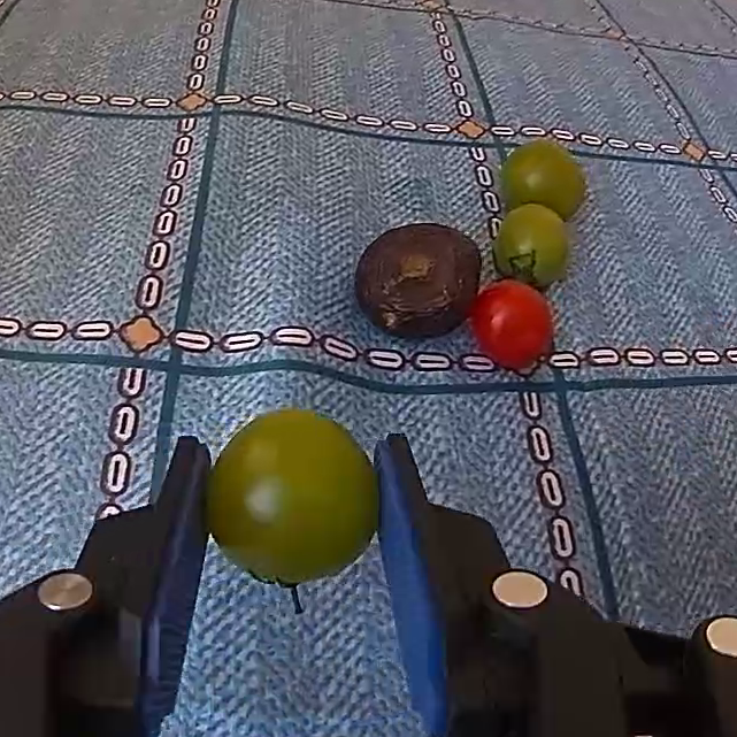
<question>If you crop this photo from the bottom edge upward, is the green fruit located at (289, 484) the last of the two to be cut away, compared with the red tomato located at (513, 323)?</question>
<answer>no</answer>
<question>Pick the item nearer the photo's left edge: the green fruit located at (289, 484) or the dark brown fruit located at (416, 277)?</question>
<answer>the green fruit</answer>
<question>Suppose the image is a map with north at the top. Is the green fruit located at (289, 484) north of the dark brown fruit located at (416, 277)?</question>
<answer>no</answer>
<question>After a horizontal mirror of the image, is the red tomato located at (513, 323) found to the right or left of the green fruit located at (289, 484)?</question>
<answer>left</answer>
<question>For the red tomato located at (513, 323) and the green fruit located at (289, 484) to be equally far from the camera by moving only the green fruit located at (289, 484), should the green fruit located at (289, 484) go away from the camera or toward the camera?</question>
<answer>away from the camera</answer>
